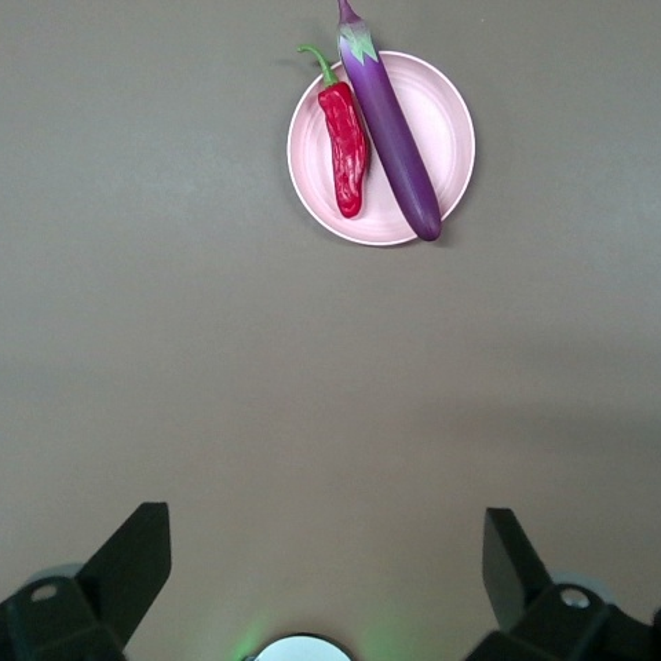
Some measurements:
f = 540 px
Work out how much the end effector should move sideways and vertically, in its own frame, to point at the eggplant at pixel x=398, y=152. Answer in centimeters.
4.7 right, 21.4 up
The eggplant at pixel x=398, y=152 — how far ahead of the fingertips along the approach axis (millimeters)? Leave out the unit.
392
